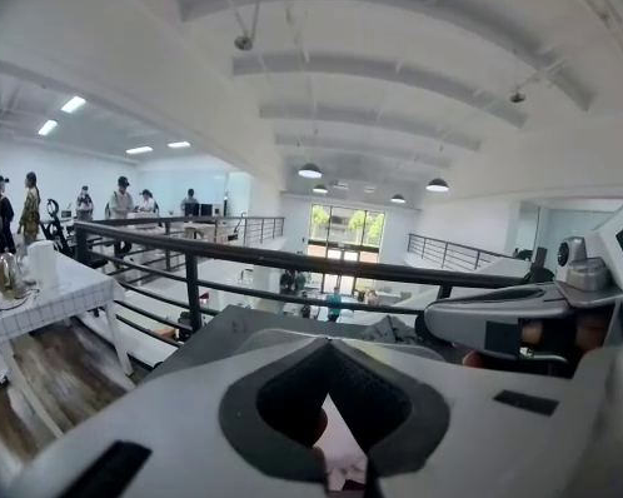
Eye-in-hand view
camera to point (481, 106) distance pls
A. 2.1m
B. 1.0m
=> A
How far off is point (393, 154) from whoever took this picture?
A. 12.3m
B. 7.7m
C. 19.7m
D. 4.8m
=> D
How far is point (198, 100) from where the picture was taken?
A. 1.1m
B. 2.1m
=> B
What distance is point (403, 165) from the camera at?
A. 3.3m
B. 2.1m
C. 8.5m
D. 5.3m
=> D
Of the two, point (229, 105) and point (430, 250), which one is farther back?
A. point (229, 105)
B. point (430, 250)
=> B
How far into the scene is point (402, 232), counting from the camera?
A. 4.5m
B. 6.7m
C. 3.0m
D. 2.1m
=> B
